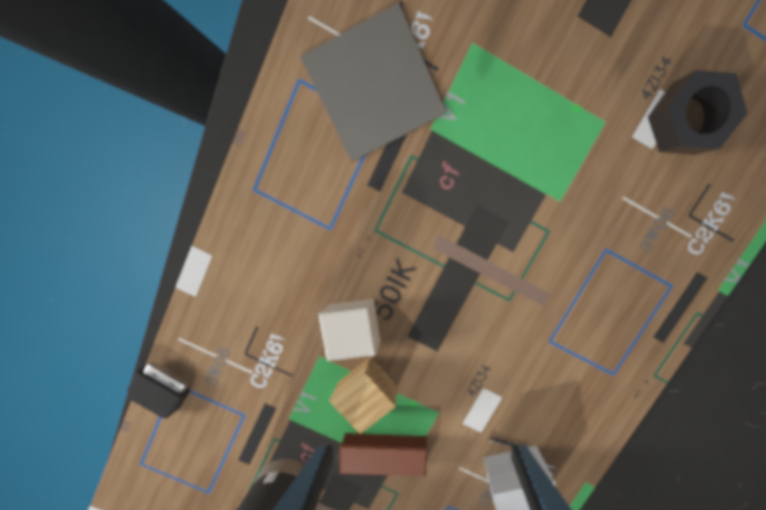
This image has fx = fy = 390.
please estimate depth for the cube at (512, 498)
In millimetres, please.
240 mm.

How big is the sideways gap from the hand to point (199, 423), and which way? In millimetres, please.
156 mm to the left.

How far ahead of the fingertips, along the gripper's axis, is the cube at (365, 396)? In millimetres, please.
86 mm.

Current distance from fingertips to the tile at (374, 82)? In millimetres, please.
200 mm.

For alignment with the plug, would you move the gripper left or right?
Left.

